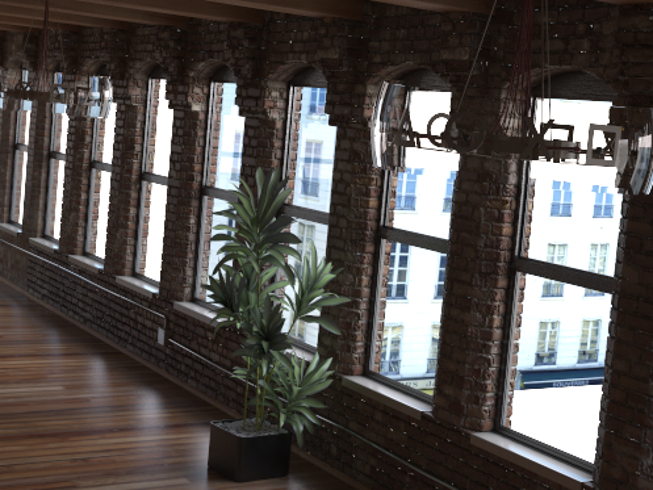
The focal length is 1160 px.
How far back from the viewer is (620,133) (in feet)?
9.49

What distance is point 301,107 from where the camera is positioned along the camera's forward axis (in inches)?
357

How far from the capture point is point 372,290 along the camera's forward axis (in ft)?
26.4

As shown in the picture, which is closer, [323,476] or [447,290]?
[447,290]

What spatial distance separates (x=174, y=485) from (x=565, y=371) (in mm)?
2768

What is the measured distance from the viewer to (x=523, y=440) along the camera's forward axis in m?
6.64

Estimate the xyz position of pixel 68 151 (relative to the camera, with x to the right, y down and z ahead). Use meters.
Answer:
(-2.83, -1.04, 13.20)

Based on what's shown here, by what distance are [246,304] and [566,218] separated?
263 cm

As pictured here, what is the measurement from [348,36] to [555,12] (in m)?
2.01

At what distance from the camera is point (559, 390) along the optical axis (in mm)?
6407

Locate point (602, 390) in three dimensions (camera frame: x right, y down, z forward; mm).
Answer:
(1430, 758, 5960)

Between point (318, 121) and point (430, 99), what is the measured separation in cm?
593

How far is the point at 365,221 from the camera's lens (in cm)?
799

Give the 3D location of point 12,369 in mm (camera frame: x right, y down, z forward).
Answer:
(-2720, 1083, 10514)

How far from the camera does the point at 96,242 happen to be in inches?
506

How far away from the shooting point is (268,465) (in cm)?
791

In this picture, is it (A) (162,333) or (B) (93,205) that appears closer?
(A) (162,333)

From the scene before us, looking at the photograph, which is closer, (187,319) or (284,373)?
(284,373)

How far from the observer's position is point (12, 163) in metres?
15.6

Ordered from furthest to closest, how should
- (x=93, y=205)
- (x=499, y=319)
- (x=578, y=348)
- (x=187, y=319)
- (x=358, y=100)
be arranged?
(x=93, y=205)
(x=187, y=319)
(x=358, y=100)
(x=499, y=319)
(x=578, y=348)

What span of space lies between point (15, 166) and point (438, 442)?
9.93 m

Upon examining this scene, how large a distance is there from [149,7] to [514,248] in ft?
11.6

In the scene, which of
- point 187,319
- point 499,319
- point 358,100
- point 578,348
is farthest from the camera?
point 187,319
